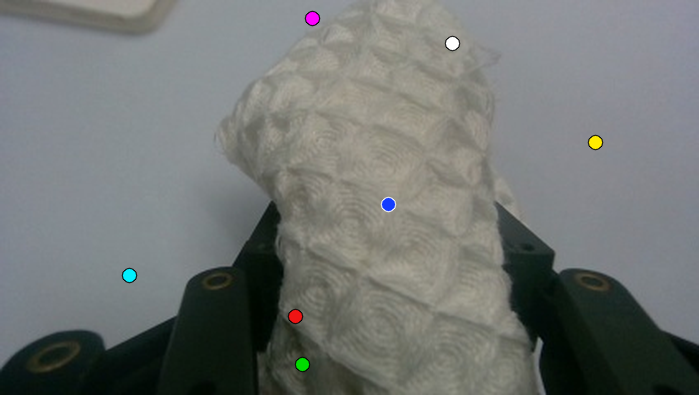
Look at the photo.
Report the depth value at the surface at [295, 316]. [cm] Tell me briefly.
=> Looks like 6 cm.
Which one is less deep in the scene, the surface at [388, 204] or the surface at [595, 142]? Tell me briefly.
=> The surface at [388, 204] is closest.
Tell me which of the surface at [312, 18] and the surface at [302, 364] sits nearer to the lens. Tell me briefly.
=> The surface at [302, 364], I think.
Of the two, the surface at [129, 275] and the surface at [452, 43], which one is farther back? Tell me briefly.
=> The surface at [129, 275].
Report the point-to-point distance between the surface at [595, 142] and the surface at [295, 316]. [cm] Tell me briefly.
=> Roughly 16 cm in a straight line.
